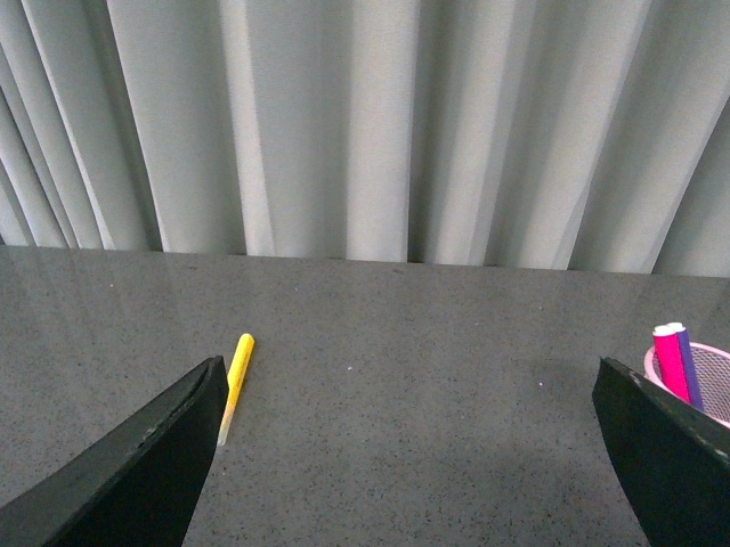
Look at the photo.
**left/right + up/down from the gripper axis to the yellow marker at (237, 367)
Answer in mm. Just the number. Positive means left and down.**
+133, +228

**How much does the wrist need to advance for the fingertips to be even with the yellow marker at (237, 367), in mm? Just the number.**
267

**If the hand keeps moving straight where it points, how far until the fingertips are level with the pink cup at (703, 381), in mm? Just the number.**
207

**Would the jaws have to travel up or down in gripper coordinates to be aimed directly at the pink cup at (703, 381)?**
down

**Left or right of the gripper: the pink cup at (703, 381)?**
right

